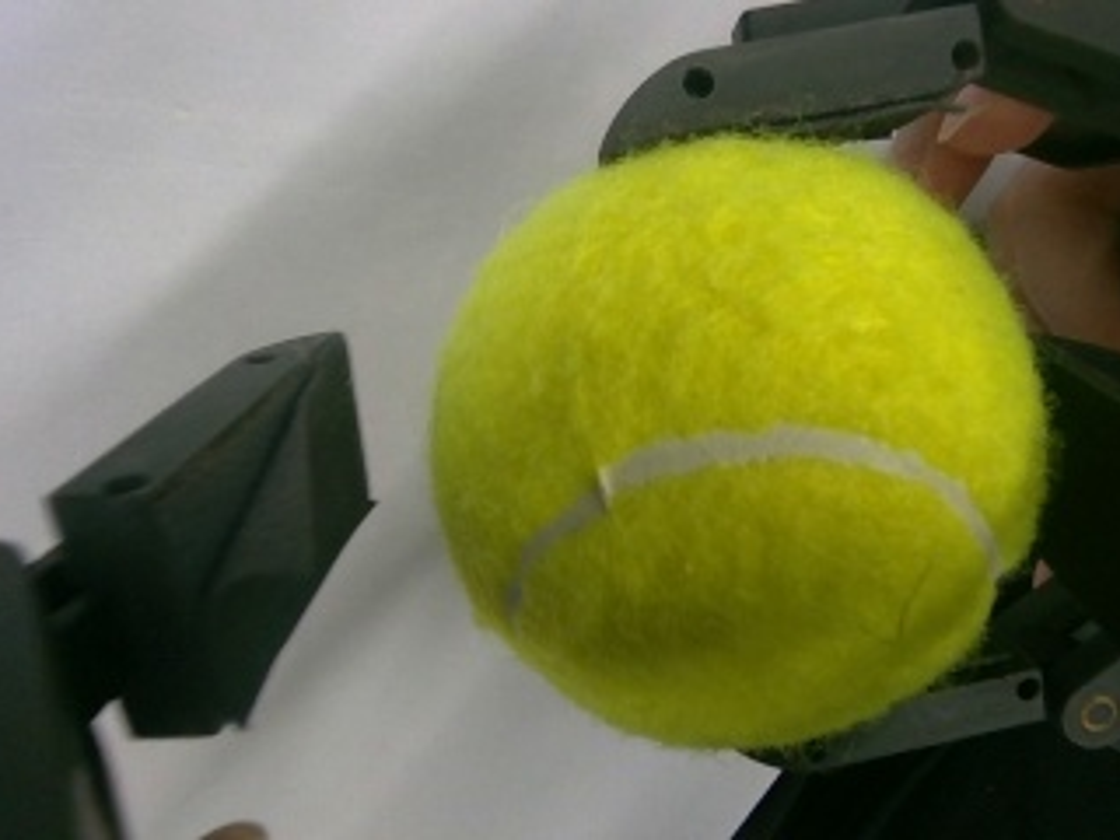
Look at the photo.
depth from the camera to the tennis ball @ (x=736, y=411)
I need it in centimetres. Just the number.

5.3

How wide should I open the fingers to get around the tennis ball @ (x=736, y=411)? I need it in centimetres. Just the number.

5.3

